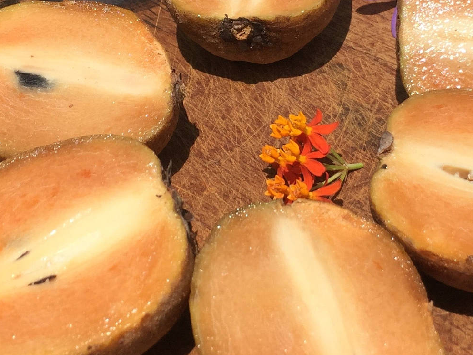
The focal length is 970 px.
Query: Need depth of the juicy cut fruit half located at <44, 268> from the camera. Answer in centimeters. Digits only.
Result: 26.3
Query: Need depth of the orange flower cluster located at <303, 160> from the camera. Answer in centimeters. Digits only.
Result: 30.2
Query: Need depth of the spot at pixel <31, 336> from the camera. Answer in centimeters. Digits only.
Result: 25.4
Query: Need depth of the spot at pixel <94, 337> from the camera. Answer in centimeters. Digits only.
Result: 25.1
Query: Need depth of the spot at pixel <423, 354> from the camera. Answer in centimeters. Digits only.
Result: 25.6
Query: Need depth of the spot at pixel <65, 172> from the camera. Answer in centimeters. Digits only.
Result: 27.7
